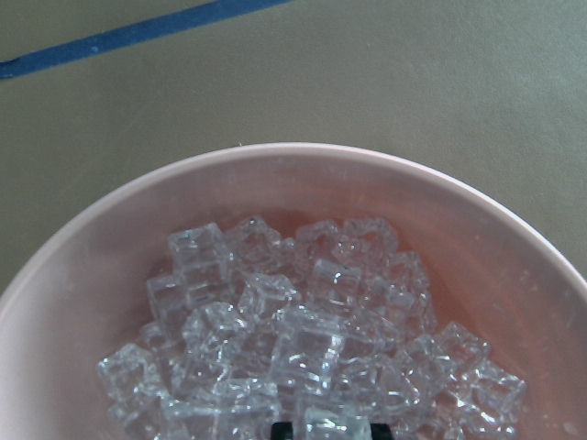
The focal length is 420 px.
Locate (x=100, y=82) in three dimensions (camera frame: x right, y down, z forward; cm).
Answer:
(-10.1, -7.1, 22.0)

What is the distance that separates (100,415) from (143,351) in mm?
30

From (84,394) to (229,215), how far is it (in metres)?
0.091

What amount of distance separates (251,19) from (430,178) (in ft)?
0.484

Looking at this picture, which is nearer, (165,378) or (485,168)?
(165,378)

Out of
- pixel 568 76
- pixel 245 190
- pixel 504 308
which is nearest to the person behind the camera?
pixel 245 190

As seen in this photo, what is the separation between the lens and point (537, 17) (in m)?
0.210

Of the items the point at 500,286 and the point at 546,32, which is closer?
the point at 500,286

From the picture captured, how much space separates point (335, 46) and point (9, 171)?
0.596ft

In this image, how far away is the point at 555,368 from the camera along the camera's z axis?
157mm

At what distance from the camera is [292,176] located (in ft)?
0.430

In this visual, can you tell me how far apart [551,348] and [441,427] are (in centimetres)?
5.1

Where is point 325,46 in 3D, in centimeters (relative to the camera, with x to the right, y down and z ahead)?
(1.5, -8.7, 21.5)

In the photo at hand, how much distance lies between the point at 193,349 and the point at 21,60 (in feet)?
0.583

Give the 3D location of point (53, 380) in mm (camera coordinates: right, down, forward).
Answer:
(-86, 58, 151)

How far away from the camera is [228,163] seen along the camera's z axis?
0.391 ft

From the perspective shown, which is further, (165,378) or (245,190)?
(165,378)

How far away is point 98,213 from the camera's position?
0.119m

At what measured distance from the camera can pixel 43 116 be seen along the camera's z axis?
0.725ft

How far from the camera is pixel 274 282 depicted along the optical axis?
0.569 feet

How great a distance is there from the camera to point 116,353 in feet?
0.568

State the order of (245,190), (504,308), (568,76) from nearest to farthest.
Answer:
(245,190), (504,308), (568,76)

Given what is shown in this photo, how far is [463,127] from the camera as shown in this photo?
0.212 meters
